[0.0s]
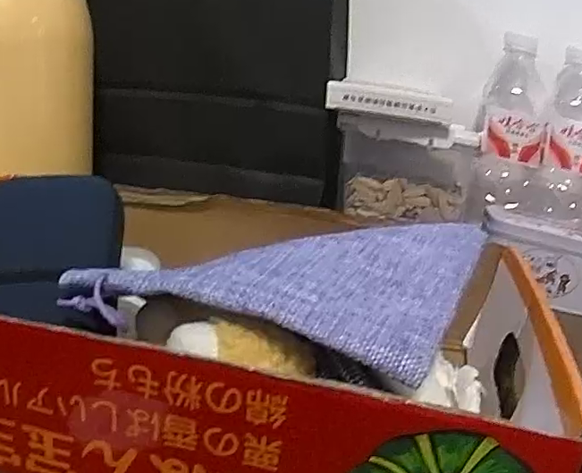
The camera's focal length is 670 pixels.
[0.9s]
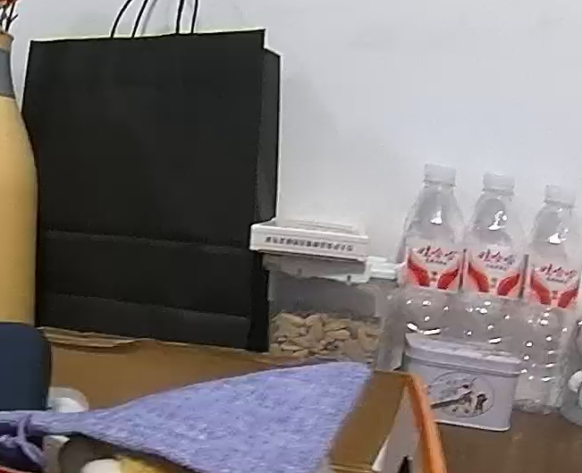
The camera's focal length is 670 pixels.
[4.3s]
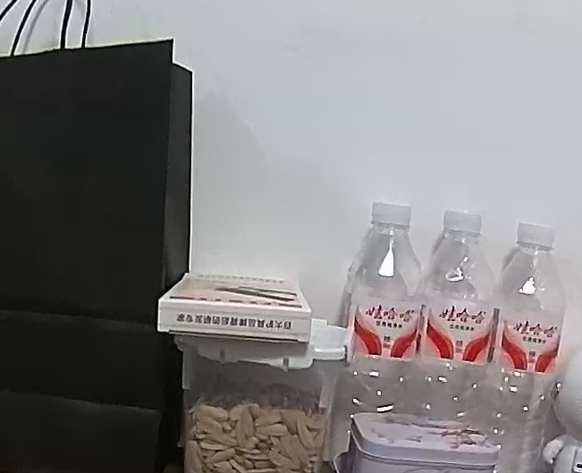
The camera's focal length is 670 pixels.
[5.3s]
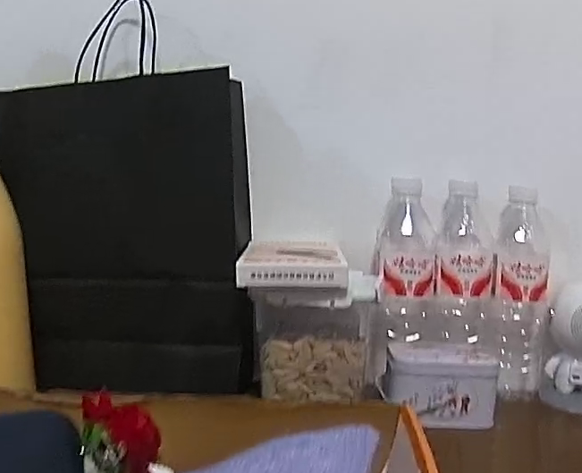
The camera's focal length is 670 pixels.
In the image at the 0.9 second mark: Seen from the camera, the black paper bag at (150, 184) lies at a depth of 60.9 cm.
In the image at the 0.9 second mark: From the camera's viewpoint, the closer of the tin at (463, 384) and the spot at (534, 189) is the tin at (463, 384).
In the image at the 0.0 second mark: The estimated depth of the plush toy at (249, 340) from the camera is 20.5 cm.
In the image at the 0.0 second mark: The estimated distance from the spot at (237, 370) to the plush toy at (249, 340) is 3.1 cm.
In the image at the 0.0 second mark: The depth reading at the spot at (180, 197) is 40.6 cm.
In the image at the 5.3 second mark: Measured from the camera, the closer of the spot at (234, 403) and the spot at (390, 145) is the spot at (234, 403).
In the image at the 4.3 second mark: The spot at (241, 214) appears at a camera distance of 56.7 cm.
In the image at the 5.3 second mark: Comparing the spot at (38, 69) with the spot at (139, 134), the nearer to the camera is the spot at (139, 134).
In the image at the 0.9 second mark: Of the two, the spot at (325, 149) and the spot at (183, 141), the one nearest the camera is the spot at (183, 141).
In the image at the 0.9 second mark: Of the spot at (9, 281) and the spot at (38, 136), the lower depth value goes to the spot at (9, 281).
